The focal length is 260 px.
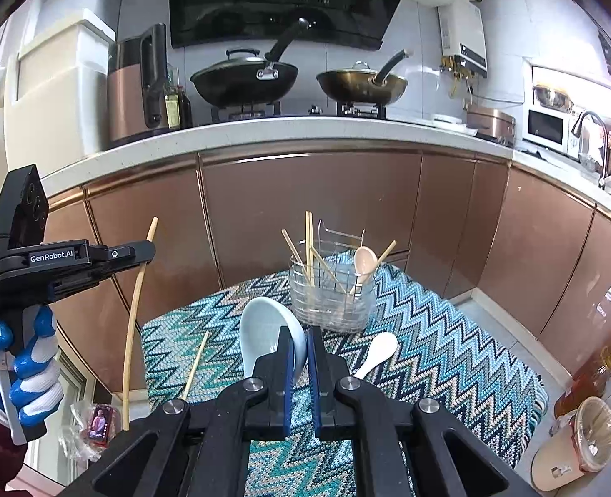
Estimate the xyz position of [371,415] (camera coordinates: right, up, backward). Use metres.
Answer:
(0.020, -0.048, -0.061)

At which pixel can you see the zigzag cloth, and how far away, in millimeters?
(449, 354), 365 millimeters

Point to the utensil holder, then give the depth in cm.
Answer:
[331, 299], 39.5 cm

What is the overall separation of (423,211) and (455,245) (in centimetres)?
28.0

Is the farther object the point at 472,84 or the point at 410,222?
the point at 472,84

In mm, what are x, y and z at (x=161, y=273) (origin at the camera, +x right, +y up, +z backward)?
(-325, -52, -513)

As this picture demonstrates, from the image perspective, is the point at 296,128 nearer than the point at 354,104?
Yes

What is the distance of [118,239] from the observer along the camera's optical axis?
440 mm

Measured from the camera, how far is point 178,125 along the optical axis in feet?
2.200

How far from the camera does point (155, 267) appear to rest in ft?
1.649

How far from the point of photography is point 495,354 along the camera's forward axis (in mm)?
346

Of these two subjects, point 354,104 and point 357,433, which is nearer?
point 357,433

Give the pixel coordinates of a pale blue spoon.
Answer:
(267, 329)

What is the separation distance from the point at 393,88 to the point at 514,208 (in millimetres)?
720

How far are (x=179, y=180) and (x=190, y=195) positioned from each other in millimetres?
40

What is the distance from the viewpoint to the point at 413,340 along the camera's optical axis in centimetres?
40.2

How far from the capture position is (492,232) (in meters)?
0.952

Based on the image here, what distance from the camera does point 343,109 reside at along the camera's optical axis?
0.826 metres

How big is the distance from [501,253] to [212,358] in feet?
4.000

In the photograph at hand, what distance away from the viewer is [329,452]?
0.785ft
